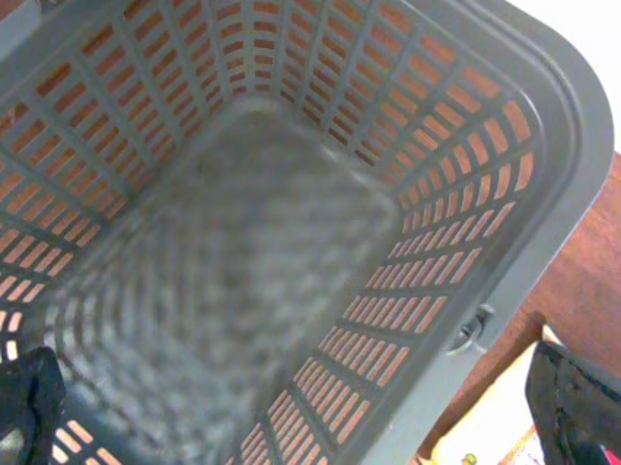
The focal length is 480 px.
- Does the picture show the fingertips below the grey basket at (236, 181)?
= yes
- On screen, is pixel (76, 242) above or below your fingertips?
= above
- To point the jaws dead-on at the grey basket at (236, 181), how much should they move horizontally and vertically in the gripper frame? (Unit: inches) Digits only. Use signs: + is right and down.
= (-2.6, 4.9)
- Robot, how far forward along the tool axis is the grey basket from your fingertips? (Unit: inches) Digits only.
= 15.0
